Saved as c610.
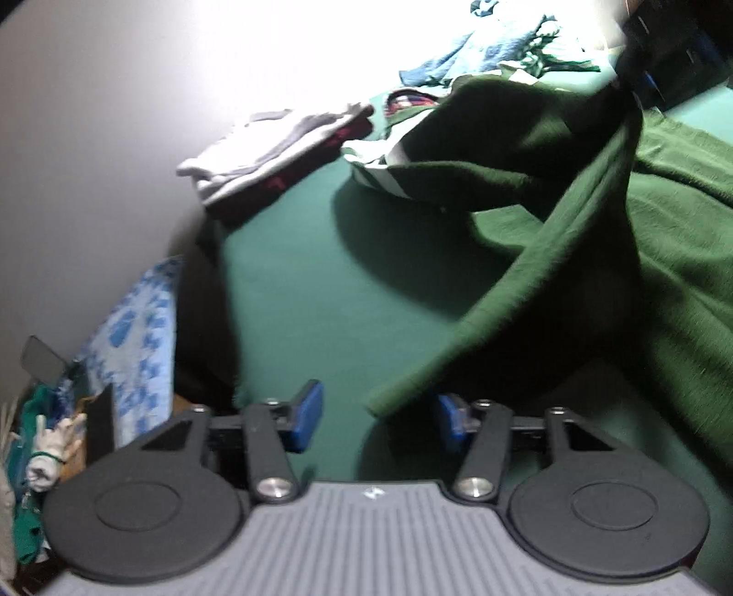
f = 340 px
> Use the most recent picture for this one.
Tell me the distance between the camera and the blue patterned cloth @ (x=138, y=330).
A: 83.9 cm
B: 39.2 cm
B
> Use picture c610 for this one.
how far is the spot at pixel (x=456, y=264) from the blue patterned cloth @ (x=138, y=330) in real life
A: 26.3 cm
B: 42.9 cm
B
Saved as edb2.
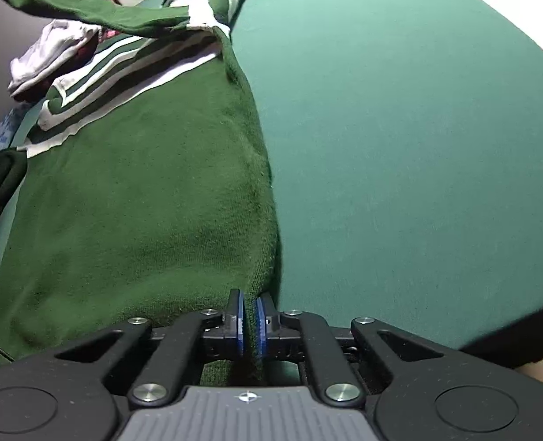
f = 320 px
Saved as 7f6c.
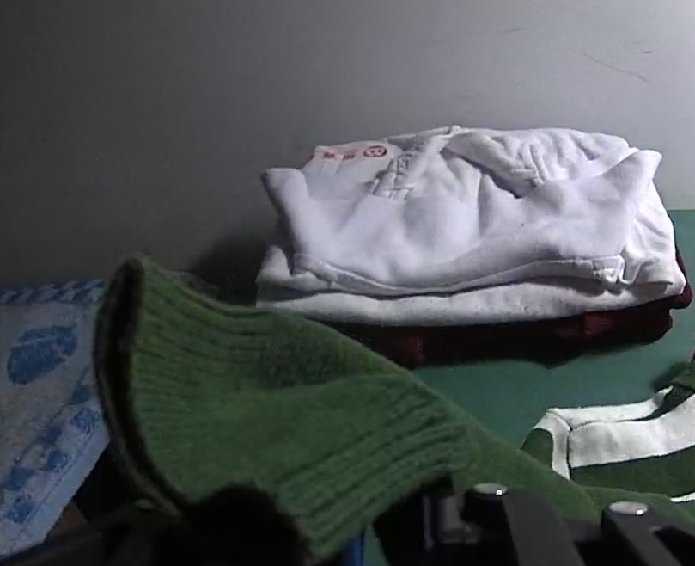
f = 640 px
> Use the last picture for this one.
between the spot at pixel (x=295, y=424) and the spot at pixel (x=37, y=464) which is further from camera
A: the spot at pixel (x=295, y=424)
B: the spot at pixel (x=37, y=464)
B
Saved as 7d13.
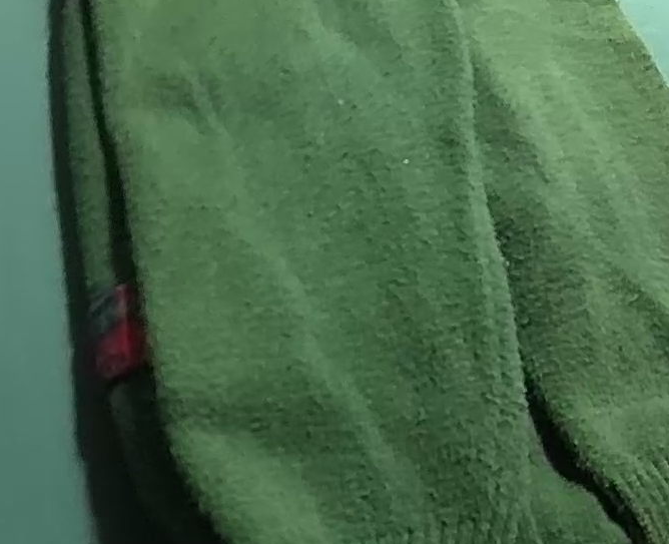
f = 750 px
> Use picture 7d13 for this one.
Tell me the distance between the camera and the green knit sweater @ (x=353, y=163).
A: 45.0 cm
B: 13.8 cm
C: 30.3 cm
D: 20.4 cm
D
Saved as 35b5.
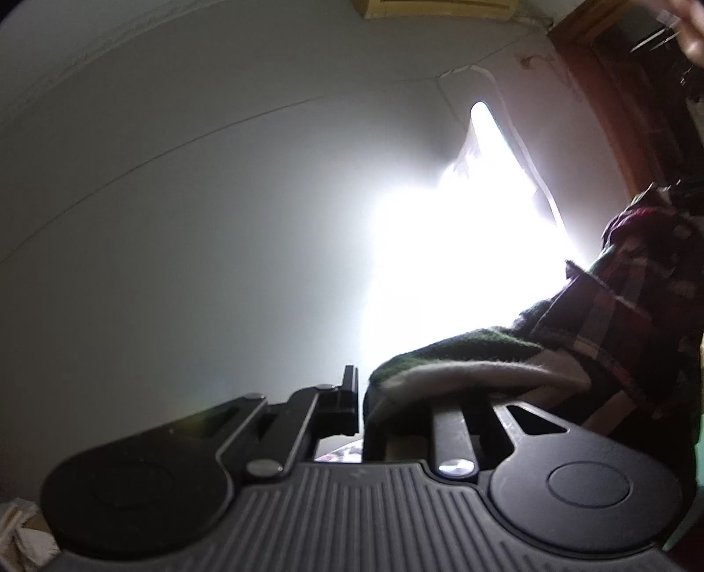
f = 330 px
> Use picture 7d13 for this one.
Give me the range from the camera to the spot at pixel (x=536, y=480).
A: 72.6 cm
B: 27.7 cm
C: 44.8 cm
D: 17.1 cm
D
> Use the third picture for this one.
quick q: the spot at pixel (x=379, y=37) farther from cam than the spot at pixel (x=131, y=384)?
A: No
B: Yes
B
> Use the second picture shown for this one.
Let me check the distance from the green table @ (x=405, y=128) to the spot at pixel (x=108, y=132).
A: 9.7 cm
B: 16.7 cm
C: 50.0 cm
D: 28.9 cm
D
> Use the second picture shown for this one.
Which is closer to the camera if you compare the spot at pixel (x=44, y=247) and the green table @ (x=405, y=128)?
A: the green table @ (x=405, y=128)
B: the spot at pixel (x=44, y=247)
A
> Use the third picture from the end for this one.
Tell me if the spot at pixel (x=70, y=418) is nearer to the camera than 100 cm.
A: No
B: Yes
B
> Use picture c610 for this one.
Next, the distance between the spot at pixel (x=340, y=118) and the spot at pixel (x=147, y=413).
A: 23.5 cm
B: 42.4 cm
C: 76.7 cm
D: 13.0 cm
B
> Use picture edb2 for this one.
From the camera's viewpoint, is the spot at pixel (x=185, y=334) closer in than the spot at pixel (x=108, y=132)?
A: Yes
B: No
A
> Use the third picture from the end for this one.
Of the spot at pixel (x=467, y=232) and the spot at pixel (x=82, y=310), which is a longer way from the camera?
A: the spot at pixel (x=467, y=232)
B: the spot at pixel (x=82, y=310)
B
